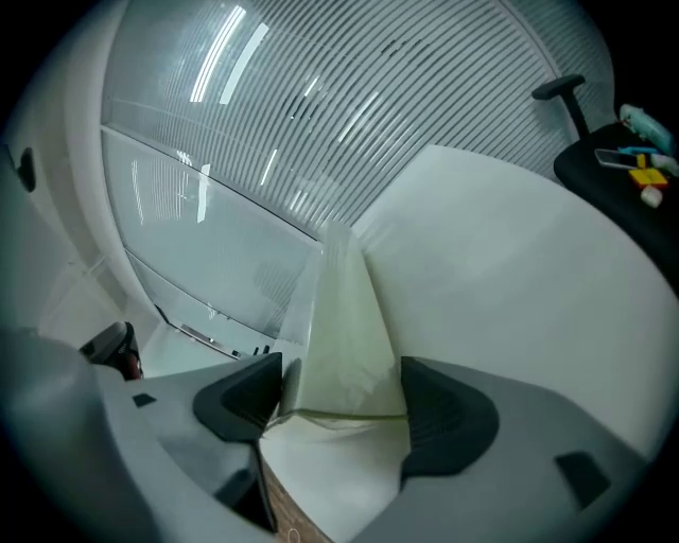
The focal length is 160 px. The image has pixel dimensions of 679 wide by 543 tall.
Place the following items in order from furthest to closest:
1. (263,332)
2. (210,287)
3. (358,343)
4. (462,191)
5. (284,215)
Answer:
(263,332) > (210,287) > (284,215) > (462,191) > (358,343)

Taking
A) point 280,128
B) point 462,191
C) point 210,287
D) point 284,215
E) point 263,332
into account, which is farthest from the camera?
point 263,332

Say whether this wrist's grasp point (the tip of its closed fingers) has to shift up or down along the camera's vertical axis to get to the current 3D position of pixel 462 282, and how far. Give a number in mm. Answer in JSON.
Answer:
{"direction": "up", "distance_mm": 46}

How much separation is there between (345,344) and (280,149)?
52.2 centimetres

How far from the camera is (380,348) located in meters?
0.09

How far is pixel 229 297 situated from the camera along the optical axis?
90.3 centimetres

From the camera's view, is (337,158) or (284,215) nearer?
(337,158)

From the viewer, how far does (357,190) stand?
1.460 ft

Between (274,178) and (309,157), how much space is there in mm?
133

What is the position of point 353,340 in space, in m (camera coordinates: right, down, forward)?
(0.008, 0.041, 0.093)

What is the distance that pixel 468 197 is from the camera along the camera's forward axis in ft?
0.47

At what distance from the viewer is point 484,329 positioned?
78 mm

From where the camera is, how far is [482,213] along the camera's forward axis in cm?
12.1

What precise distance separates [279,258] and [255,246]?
0.12 meters

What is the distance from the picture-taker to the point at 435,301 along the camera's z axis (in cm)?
11.9

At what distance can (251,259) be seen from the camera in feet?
2.23

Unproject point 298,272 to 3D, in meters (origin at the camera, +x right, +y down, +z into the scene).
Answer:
(-0.191, -0.007, 0.702)

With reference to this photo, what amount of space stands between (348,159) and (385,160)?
10.2 centimetres

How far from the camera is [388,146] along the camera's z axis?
0.35 meters

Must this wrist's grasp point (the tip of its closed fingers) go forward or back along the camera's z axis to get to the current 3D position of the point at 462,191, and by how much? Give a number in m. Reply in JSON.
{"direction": "forward", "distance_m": 0.042}

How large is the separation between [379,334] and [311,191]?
19.02 inches

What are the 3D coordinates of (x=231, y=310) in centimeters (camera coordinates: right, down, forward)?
(-78.8, 26.3, 100.9)

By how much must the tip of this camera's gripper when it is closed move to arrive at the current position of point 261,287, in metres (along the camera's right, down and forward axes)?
(-0.421, 0.023, 0.699)

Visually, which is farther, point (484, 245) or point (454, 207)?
point (454, 207)

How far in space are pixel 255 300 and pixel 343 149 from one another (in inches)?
35.04

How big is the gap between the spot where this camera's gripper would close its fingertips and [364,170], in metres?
0.46

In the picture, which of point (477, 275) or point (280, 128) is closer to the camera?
point (477, 275)
